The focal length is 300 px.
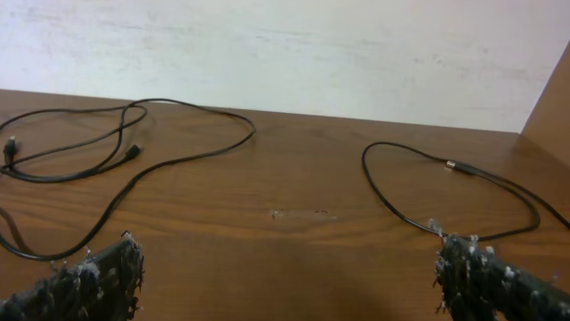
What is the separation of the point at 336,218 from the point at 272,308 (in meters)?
0.14

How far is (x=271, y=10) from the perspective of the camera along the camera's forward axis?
0.52 metres

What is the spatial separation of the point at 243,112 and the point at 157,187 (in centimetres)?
26.7

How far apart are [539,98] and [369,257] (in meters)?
0.57

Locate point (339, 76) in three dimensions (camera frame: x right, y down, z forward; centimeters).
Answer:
(10.4, -16.2, 57.9)

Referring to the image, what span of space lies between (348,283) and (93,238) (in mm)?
258

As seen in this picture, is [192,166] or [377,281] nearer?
[377,281]

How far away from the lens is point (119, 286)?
8.3cm

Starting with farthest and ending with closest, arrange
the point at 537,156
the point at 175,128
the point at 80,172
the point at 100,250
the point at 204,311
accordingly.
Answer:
the point at 537,156 > the point at 175,128 > the point at 80,172 > the point at 100,250 > the point at 204,311

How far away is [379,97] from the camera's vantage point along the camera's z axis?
60.3cm

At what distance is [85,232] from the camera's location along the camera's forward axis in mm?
306

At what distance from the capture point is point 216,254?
300 mm

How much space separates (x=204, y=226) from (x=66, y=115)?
378 mm

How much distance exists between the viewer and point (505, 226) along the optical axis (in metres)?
0.38

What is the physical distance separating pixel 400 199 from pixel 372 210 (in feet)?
0.18

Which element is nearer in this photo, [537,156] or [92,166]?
[92,166]

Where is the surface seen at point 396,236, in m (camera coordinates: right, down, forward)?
(0.129, 0.088, 0.348)

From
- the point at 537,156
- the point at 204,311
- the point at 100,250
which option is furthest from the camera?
the point at 537,156

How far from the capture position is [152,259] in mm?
287

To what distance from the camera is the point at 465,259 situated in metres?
0.08

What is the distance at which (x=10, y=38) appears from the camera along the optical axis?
53.2cm

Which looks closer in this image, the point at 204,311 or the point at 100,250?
the point at 204,311

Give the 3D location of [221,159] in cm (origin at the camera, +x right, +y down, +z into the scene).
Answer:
(-9.5, -0.1, 44.9)
